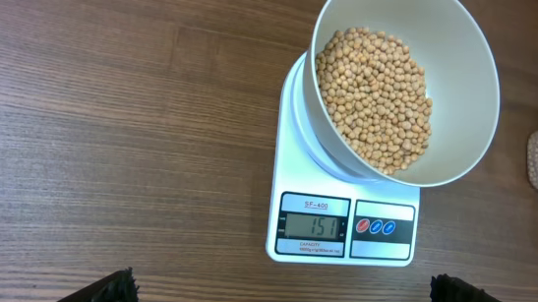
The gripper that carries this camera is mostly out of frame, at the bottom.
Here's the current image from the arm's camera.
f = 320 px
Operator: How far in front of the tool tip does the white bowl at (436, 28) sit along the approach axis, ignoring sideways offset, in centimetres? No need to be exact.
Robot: Around 24 centimetres forward.
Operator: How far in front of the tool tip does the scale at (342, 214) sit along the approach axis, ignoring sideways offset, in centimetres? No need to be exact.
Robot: Around 18 centimetres forward.
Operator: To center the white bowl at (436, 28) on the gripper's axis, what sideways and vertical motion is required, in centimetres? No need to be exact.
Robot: You'd move 13 centimetres to the right and 7 centimetres up.
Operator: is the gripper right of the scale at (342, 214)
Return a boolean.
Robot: False
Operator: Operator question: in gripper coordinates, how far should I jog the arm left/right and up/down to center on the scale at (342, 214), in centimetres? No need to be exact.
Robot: To center the scale at (342, 214) on the tool axis, the gripper moves 5 centimetres to the right and 9 centimetres down.
